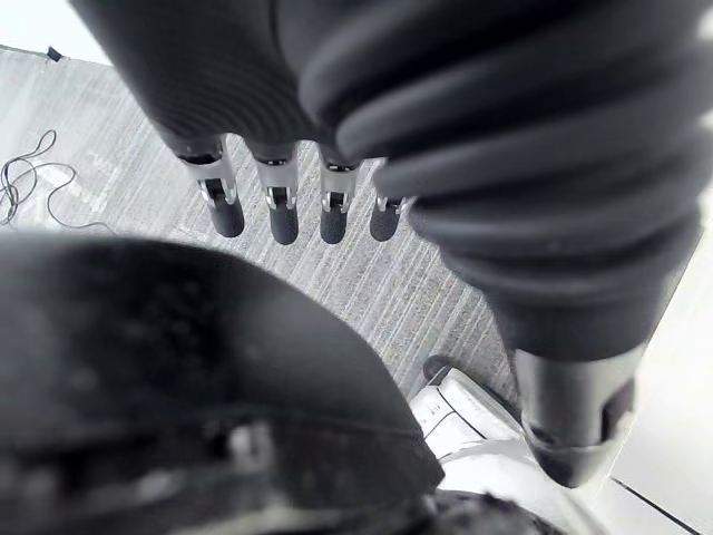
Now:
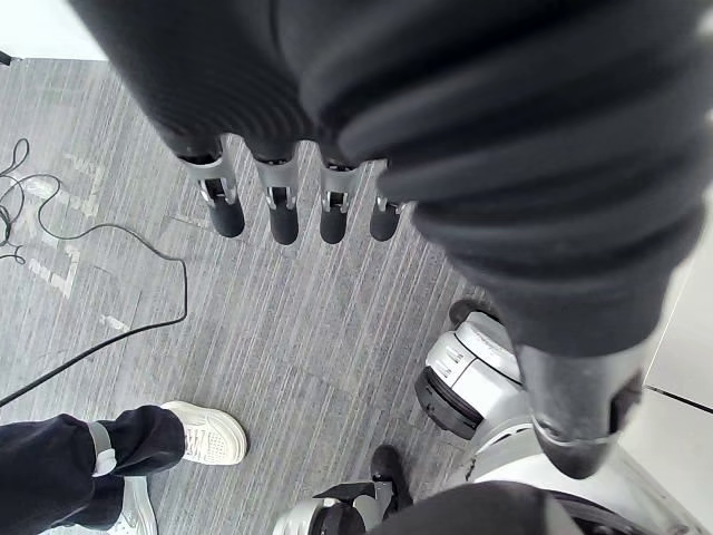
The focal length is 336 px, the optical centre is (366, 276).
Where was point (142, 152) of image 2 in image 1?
[160, 161]
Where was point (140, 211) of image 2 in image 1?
[145, 216]
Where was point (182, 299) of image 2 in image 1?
hidden
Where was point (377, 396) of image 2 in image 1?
hidden
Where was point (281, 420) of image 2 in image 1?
hidden
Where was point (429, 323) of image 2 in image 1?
[403, 373]
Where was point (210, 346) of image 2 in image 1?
hidden
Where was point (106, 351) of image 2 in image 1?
hidden
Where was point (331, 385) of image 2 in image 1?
hidden
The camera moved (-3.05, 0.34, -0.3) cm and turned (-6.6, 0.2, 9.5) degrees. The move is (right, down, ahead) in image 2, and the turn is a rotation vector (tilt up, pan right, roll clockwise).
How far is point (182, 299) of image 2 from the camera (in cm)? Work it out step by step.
In image 1: hidden, so can't triangulate
Estimated depth ~ 85.3 cm
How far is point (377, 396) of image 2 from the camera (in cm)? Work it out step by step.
In image 1: hidden, so can't triangulate
Estimated depth ~ 64.9 cm
